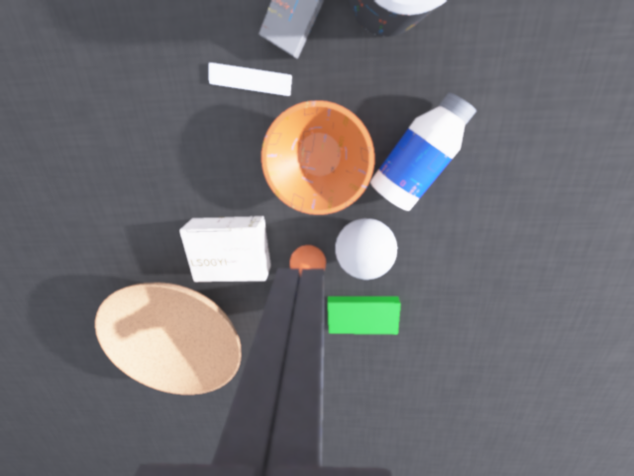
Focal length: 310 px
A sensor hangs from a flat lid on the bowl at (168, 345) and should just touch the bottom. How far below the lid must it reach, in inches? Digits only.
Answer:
1.9
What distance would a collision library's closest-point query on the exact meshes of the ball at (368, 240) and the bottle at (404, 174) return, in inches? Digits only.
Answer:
1.2
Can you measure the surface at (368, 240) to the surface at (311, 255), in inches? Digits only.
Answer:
2.9
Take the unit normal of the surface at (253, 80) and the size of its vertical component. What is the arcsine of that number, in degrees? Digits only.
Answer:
90
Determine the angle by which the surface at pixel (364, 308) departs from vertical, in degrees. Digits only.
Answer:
89
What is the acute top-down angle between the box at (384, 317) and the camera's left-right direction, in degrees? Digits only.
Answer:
3
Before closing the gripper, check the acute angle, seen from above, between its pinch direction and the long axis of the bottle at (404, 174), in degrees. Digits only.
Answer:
57
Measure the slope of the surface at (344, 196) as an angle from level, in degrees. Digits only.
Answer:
52
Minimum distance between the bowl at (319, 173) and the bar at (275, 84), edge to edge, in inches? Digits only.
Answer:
1.2
